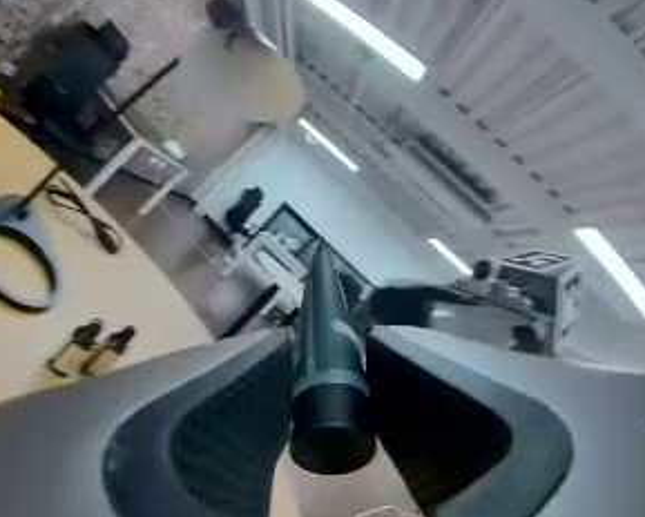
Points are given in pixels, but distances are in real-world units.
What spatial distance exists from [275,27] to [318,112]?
1751 millimetres

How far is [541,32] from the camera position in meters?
1.663

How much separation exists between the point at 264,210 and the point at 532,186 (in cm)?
385.6

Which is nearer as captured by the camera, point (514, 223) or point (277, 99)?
point (277, 99)

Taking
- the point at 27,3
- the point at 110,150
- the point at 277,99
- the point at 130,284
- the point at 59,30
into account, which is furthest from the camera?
the point at 110,150

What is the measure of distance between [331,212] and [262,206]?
112.1 centimetres

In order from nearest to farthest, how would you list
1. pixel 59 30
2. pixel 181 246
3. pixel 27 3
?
pixel 27 3 < pixel 59 30 < pixel 181 246

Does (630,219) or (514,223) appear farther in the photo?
(514,223)

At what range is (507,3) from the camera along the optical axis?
5.361 ft

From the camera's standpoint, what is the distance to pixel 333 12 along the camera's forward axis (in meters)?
1.999

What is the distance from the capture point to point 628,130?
1815mm

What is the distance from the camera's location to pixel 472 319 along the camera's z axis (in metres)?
0.214

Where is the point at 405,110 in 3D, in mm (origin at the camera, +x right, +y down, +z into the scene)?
(1002, -1722, 3659)

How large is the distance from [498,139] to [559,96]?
36.50 inches

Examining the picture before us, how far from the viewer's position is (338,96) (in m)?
4.406

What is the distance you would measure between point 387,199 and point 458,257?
1492 mm

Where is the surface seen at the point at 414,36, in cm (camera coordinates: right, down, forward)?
(84.6, -193.4, 249.9)

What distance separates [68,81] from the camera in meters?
1.673

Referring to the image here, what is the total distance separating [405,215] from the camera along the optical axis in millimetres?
5320

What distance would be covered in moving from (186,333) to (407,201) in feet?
16.426

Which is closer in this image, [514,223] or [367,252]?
[514,223]

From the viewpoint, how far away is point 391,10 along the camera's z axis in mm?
2229

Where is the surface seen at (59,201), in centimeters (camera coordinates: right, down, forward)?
(-52.1, -8.1, 56.7)
